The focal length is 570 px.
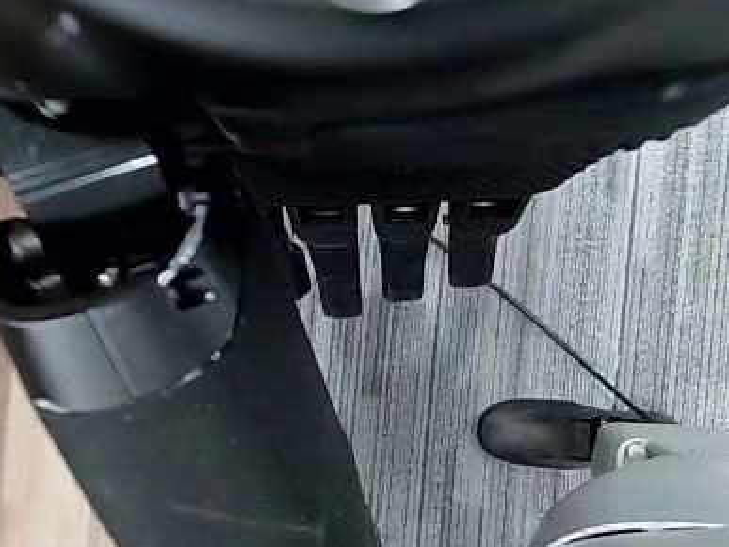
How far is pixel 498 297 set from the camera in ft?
1.860

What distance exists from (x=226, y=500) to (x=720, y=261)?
0.602m

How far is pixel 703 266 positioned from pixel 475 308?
0.213 metres

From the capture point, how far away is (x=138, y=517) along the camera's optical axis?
65mm

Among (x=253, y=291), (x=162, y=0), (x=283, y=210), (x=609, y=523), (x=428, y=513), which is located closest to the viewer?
(x=162, y=0)

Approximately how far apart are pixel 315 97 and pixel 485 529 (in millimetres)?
558

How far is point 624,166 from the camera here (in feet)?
1.907

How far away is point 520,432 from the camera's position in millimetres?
512

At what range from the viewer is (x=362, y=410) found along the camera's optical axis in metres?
0.561

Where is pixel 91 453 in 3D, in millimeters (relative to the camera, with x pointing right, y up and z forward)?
(-30, -20, 60)

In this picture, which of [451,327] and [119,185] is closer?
[119,185]

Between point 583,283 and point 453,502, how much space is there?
247 millimetres

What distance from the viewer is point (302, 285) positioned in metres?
0.131

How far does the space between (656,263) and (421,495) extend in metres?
0.317

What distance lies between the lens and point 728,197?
0.566 metres

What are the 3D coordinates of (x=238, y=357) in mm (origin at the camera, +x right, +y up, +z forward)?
(-14, -9, 62)

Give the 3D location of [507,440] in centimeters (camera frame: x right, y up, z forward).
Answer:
(13.3, -15.5, 51.6)

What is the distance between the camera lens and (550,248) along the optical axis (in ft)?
1.880

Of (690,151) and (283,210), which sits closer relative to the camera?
(283,210)

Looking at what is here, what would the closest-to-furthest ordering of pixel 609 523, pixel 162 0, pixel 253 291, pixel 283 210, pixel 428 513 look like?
1. pixel 162 0
2. pixel 253 291
3. pixel 283 210
4. pixel 609 523
5. pixel 428 513

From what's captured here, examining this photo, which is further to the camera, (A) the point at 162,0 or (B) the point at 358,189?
(B) the point at 358,189

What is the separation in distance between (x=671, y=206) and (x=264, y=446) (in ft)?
1.947

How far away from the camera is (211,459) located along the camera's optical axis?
0.063 metres
